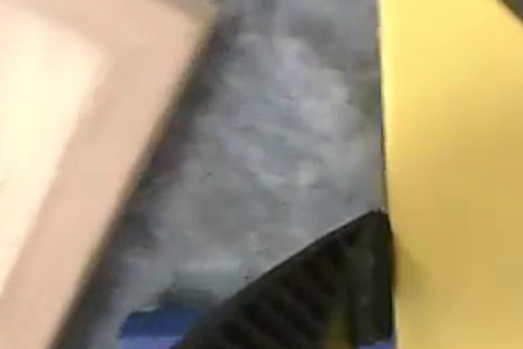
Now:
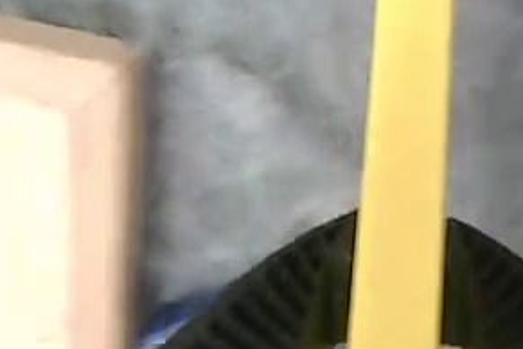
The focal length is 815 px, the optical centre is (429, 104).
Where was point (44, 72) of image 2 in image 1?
[116, 7]
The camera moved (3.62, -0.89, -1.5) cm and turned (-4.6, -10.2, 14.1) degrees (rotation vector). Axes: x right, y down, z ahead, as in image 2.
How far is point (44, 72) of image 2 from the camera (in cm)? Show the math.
In image 1: (116, 7)
Lens distortion: small
Without the rotation = (116, 7) rotated by (4.6, 10.2, -14.1) degrees = (249, 6)
Shift in x = 249 - 44 = 205 px
Pixels from centre = 249 - 429 = -180 px
Depth = (focal length * move right - pixels from centre * move ahead) / shift = (815 * 3.62 - (-180) * (-1.5)) / 205 = (2950.3 - 270) / 205 = 2680.3 / 205 = 13.1 cm
